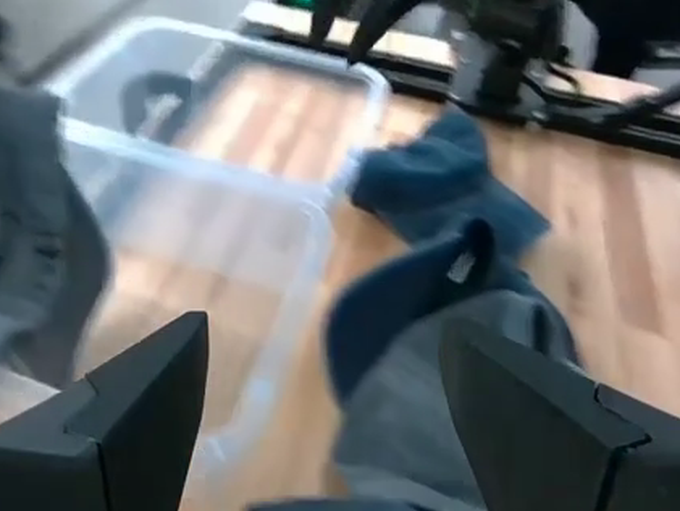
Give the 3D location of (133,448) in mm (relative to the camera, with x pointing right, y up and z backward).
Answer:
(-26, -24, -63)

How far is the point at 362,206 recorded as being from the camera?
1.895 feet

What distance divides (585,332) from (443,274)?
0.537 ft

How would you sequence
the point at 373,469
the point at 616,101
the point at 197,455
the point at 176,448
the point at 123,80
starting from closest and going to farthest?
the point at 176,448 → the point at 197,455 → the point at 373,469 → the point at 123,80 → the point at 616,101

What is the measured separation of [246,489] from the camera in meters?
0.37

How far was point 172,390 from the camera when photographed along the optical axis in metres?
0.08

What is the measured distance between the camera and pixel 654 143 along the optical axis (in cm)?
72.8

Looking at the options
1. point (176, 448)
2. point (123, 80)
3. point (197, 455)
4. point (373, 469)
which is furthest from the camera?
point (123, 80)

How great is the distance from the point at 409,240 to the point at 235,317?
20.1cm

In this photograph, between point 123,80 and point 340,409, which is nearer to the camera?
point 340,409

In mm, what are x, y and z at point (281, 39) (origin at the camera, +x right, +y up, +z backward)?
(-89, 326, -781)

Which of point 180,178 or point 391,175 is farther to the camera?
point 391,175

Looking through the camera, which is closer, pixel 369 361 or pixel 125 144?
pixel 125 144

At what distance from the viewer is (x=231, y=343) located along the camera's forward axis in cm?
44.6

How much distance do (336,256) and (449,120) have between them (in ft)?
0.73

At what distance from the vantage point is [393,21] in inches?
11.40

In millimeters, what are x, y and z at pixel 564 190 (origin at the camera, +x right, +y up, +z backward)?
(267, 79, -655)

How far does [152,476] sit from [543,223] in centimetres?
52.9

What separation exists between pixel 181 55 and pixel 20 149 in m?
0.25

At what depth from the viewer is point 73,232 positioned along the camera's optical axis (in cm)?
36.0

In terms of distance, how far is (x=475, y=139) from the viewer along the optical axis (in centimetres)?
57.7

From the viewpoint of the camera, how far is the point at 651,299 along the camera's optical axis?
0.55 metres

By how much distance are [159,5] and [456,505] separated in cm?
294.6
